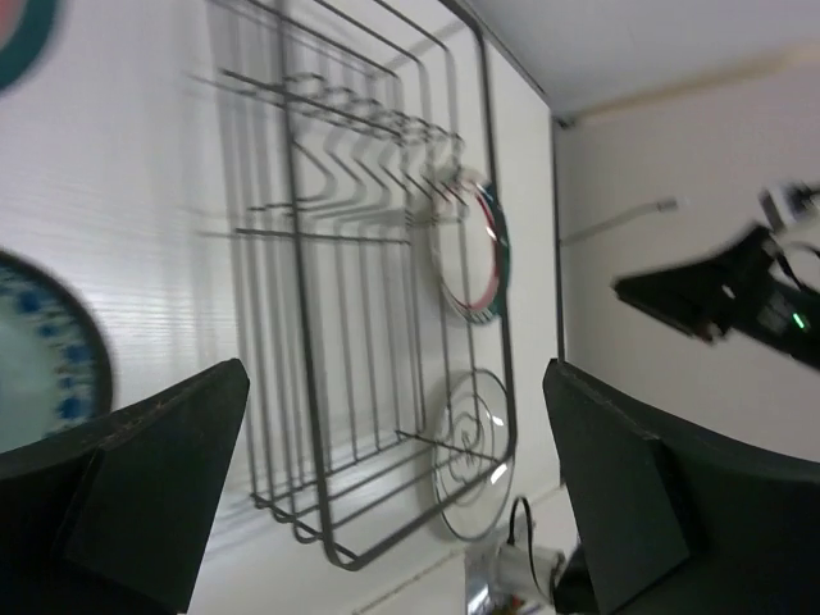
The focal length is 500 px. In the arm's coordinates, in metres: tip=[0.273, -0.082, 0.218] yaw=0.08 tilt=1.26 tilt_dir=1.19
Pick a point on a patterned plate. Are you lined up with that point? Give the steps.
Patterned plate: pixel (39, 365)
Where the gripper would land, going straight down: (90, 378)
Error right in the image ≈ -0.023 m
Error up in the image ≈ 0.007 m
Image right, in the arm's axes = (cos(yaw), sin(yaw)) = (cos(0.08), sin(0.08)) = (0.997, 0.080)
Image up, in the arm's axes = (-sin(yaw), cos(yaw)) = (-0.080, 0.997)
Move = error right × image right + error up × image up = -0.023 × (0.997, 0.080) + 0.007 × (-0.080, 0.997) = (-0.023, 0.005) m
Goal = tip + move = (0.273, -0.082) + (-0.023, 0.005) = (0.250, -0.077) m
Length of the move = √((-0.023)² + 0.005²) = 0.024 m
Lined up (within 0.02 m)? 0.024 ≥ 0.02, so no
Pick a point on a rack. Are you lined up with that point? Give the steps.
Rack: pixel (373, 295)
Where the gripper would land, going straight down: (90, 378)
Error right in the image ≈ 0.243 m
Error up in the image ≈ 0.081 m
Image right, in the arm's axes = (cos(yaw), sin(yaw)) = (cos(0.08), sin(0.08)) = (0.997, 0.080)
Image up, in the arm's axes = (-sin(yaw), cos(yaw)) = (-0.080, 0.997)
Move = error right × image right + error up × image up = 0.243 × (0.997, 0.080) + 0.081 × (-0.080, 0.997) = (0.236, 0.100) m
Goal = tip + move = (0.273, -0.082) + (0.236, 0.100) = (0.509, 0.018) m
Length of the move = √(0.236² + 0.100²) = 0.256 m
Lined up (within 0.02 m)? 0.256 ≥ 0.02, so no
